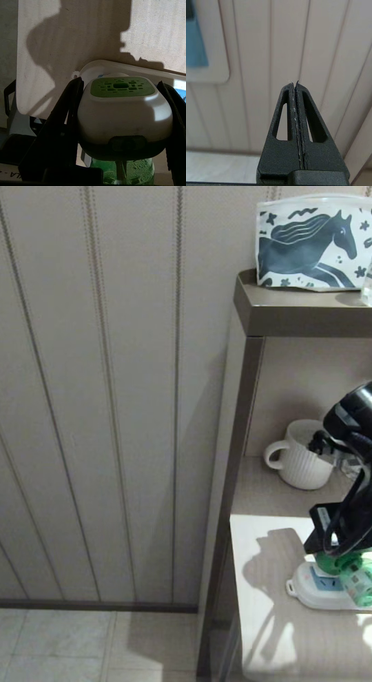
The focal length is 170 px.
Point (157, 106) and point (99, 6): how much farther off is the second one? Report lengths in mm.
The front-to-back separation from point (157, 106) back to point (99, 6) is 80 millimeters.
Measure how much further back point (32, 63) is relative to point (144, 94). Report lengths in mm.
From the camera, point (32, 63) is more distant than point (144, 94) by 110 millimeters.
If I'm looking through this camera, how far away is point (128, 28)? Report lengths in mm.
Along the camera's viewing axis, point (128, 28) is 167 millimeters out.
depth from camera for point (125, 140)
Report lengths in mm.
The camera is separated from point (125, 140) by 79 millimeters.
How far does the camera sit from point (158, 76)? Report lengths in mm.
The z-distance from the camera to point (158, 76) is 160 millimeters.
